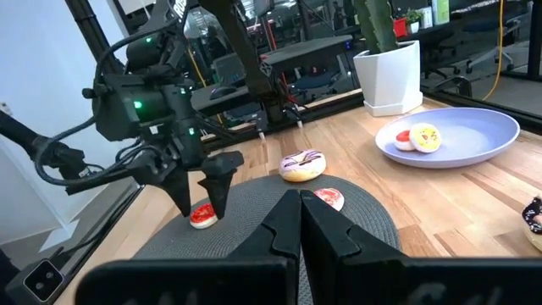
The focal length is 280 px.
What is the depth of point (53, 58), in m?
2.566
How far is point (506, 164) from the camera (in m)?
0.359
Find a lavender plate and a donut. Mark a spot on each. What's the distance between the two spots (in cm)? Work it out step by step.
Lavender plate: at (478, 130), depth ≈ 44.0 cm
Donut: at (303, 164), depth ≈ 46.5 cm
Gap across the image ≈ 28.5 cm
Depth gap = 46.5 - 44.0 = 2.5 cm
Distance = sqrt(gap across the image^2 + depth gap^2) = sqrt(28.5^2 + 2.5^2) = 28.6 cm
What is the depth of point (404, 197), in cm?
35.9
